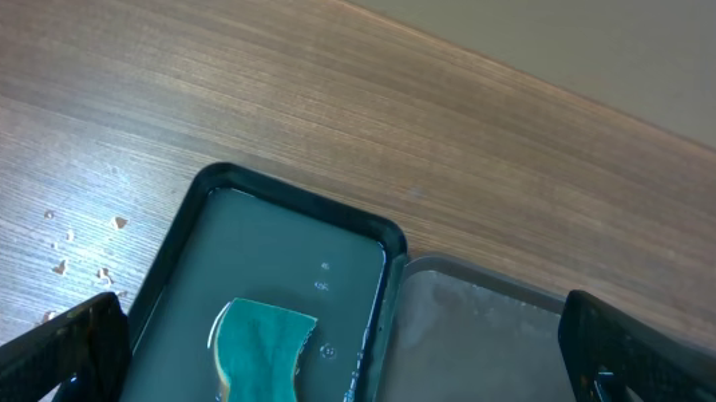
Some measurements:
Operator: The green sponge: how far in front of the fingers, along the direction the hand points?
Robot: approximately 0.167 m
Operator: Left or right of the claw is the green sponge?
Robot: left
